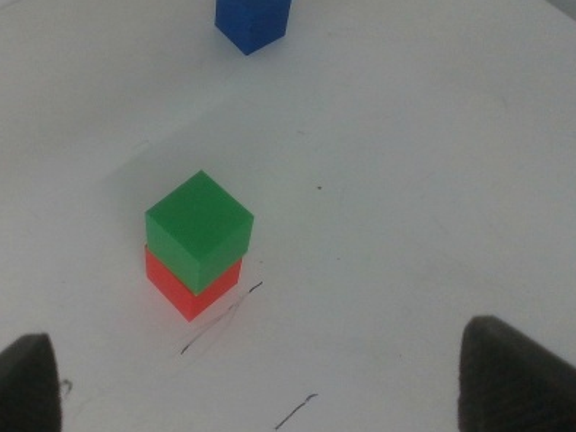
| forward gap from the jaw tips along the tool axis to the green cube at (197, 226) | 11.1 in |
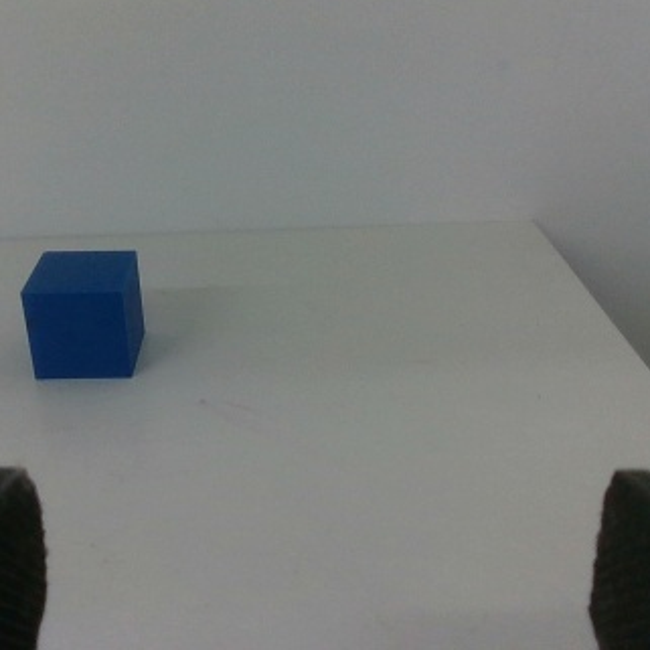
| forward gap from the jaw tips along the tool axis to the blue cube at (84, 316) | 12.7 in |
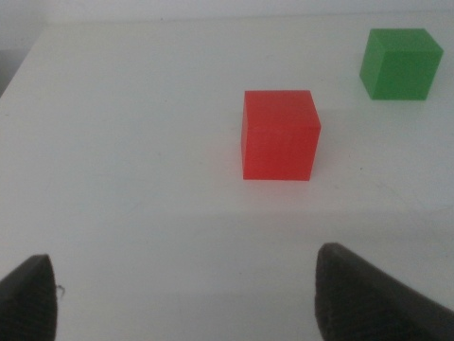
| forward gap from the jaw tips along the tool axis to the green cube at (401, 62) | 11.2 in |
